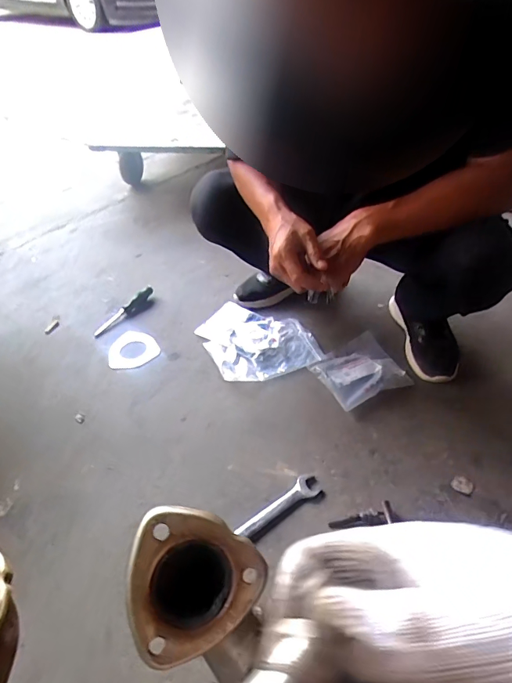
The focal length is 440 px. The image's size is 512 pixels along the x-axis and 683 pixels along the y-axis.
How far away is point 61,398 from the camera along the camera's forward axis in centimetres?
89.2

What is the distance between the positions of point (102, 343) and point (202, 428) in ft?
1.16

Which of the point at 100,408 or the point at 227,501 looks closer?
the point at 227,501

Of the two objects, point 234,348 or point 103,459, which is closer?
point 103,459

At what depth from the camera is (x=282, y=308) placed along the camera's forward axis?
1.06 metres

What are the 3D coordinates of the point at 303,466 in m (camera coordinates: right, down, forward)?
(0.083, 0.219, 0.766)

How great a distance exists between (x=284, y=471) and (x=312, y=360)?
26.7 cm

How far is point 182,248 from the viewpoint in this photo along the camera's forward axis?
1.34m

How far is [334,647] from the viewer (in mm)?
129

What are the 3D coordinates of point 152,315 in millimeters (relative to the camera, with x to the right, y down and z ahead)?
(-257, -65, 1082)

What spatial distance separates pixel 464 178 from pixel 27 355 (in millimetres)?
936

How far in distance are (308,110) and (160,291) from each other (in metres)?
0.64

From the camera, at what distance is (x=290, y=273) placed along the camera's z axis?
0.62 meters

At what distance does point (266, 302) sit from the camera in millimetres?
1066

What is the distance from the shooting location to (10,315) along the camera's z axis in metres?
1.12

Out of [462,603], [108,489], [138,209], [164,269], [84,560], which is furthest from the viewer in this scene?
[138,209]

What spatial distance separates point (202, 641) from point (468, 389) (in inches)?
28.27

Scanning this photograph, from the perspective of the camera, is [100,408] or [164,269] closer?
[100,408]

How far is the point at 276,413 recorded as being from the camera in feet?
2.77

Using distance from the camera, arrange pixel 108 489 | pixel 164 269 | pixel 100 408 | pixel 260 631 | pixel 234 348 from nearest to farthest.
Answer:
pixel 260 631
pixel 108 489
pixel 100 408
pixel 234 348
pixel 164 269

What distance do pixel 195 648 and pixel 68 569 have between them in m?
0.42

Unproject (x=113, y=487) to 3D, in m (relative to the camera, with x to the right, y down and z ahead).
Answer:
(-0.244, 0.249, 0.746)

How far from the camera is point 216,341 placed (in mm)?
984
